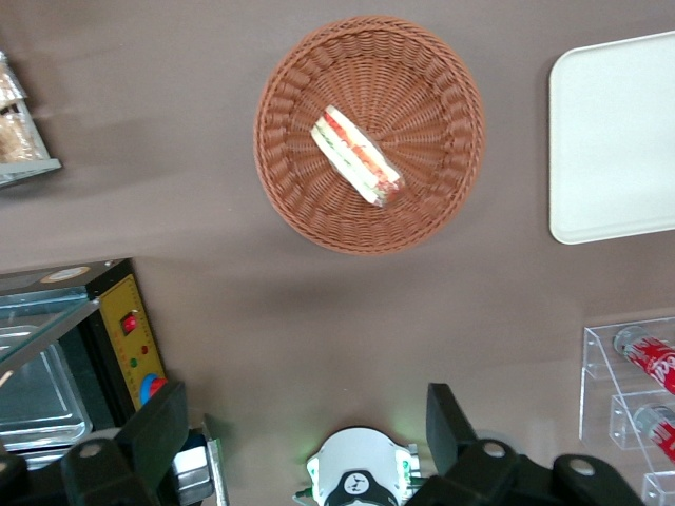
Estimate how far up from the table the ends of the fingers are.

The drop is 458 millimeters.

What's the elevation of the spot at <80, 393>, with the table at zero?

It's 135 millimeters up.

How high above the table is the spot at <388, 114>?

It's 16 millimeters up.

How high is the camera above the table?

It's 595 millimeters up.

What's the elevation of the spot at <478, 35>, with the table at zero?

Its height is 0 millimeters.

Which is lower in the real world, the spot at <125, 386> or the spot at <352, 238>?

The spot at <352, 238> is lower.

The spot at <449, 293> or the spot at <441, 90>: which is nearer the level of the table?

It's the spot at <449, 293>.

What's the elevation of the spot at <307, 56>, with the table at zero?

It's 45 millimeters up.

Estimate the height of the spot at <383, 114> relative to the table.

It's 17 millimeters up.

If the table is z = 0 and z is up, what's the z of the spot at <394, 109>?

It's 15 millimeters up.

